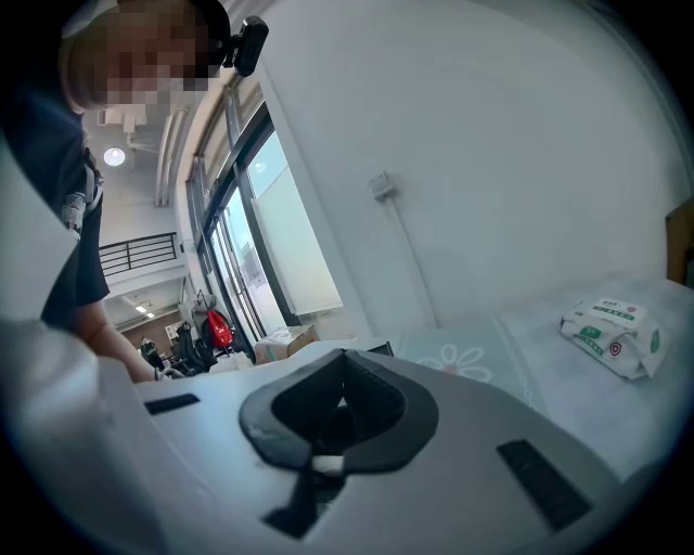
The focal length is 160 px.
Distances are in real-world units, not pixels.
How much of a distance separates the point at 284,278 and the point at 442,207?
1.399 meters

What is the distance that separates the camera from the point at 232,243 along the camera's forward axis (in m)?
1.909

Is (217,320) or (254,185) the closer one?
(254,185)

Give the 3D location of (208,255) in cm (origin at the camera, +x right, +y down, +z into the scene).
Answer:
(-242.3, -33.8, 235.7)

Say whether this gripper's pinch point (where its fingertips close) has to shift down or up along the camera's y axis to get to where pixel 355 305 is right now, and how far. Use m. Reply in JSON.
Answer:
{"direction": "down", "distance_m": 0.085}

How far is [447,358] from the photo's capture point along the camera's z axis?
296mm

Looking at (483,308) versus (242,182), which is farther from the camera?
(242,182)

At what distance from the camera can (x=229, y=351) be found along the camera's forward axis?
2.130 m

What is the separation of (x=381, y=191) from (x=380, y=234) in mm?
163

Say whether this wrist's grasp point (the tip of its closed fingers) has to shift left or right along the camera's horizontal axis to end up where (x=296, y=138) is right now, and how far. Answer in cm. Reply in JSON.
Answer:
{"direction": "left", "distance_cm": 25.9}

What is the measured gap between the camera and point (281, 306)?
1546 mm

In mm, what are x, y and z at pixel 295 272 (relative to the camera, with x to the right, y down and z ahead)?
(-457, -17, 1404)

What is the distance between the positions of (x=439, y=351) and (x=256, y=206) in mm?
1863

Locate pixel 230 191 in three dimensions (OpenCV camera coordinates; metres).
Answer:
(-1.473, -1.051, 1.678)

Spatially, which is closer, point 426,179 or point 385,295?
point 426,179

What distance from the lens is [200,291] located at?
87.08 inches

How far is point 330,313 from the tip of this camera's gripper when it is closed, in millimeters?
1340

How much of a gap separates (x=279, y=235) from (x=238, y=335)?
2.106m

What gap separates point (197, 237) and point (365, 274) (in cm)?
374.3

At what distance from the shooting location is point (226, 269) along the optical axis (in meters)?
2.132

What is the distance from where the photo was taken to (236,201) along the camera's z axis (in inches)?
65.49

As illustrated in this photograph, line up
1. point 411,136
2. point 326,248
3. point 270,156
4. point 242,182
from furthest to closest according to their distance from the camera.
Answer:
point 242,182 → point 270,156 → point 326,248 → point 411,136

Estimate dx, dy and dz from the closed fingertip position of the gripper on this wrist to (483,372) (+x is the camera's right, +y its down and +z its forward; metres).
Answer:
(0.247, 0.120, 0.108)

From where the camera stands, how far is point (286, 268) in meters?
1.450

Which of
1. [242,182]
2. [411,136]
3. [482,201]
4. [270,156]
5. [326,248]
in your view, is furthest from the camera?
[242,182]

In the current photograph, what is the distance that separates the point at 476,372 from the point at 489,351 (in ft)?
0.201

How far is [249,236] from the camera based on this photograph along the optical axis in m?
1.630
